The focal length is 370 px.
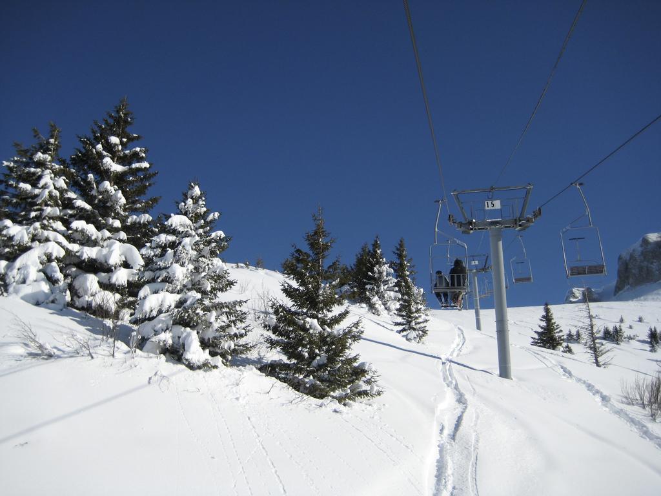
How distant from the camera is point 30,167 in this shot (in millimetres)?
15648

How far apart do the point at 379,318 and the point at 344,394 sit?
1124 inches

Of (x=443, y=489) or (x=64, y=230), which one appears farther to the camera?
(x=64, y=230)

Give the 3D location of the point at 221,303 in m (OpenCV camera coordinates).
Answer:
(-3.30, 1.67, 11.25)

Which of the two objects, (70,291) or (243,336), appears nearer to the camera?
(243,336)

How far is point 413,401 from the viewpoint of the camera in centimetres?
1151

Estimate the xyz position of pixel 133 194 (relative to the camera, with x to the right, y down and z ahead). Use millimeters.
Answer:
(-9233, -2502, 17438)

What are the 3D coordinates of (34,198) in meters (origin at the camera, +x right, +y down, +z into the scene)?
(-11.99, -2.00, 15.04)

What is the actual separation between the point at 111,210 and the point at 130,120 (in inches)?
195

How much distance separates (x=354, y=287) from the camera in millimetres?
43281

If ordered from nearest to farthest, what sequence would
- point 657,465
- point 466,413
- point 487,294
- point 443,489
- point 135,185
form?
point 443,489, point 657,465, point 466,413, point 135,185, point 487,294

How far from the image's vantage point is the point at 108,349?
29.5ft

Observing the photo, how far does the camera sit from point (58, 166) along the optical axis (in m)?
15.4

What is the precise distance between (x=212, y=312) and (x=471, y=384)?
10337 millimetres

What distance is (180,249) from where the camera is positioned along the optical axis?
10828 millimetres

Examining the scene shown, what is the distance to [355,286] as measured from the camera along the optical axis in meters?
43.7

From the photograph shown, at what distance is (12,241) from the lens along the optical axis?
13719 millimetres

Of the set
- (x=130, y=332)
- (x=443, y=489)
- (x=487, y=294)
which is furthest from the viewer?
(x=487, y=294)

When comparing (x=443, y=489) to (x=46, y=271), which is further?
(x=46, y=271)

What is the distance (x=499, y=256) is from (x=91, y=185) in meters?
18.9

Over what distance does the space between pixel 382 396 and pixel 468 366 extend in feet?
29.8

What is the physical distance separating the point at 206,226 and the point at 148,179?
26.7 ft

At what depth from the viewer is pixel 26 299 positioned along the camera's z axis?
12891 mm
